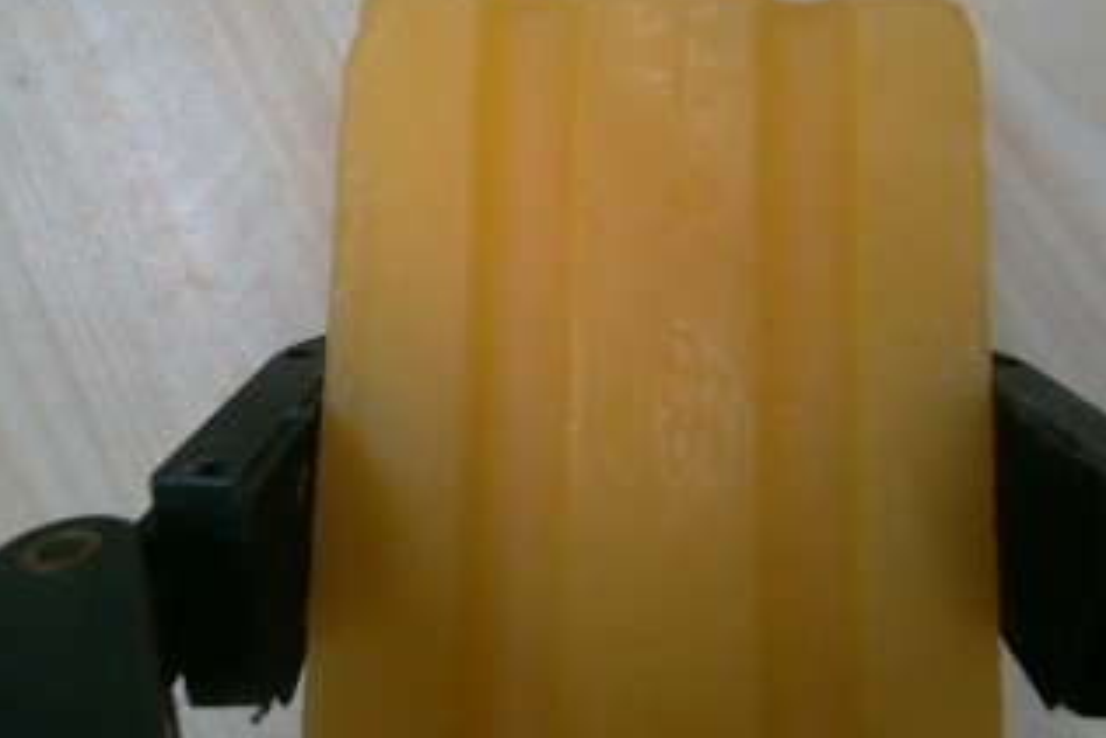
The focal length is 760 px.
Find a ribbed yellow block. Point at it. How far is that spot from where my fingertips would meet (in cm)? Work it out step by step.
Where the fingertips would meet: at (622, 362), depth ≈ 11.2 cm
Ribbed yellow block: at (652, 501), depth ≈ 7.4 cm
Forward = object depth - fingertip depth = 7.4 - 11.2 = -3.8 cm
Right of the fingertips ≈ 0.0 cm
Down from the fingertips ≈ 1.1 cm
Total distance = sqrt(forward^2 + right^2 + down^2) = sqrt((-3.8)^2 + 0.0^2 + 1.1^2) = 4.0 cm
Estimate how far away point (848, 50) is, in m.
0.081
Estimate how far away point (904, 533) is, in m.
0.075
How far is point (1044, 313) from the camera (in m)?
0.111
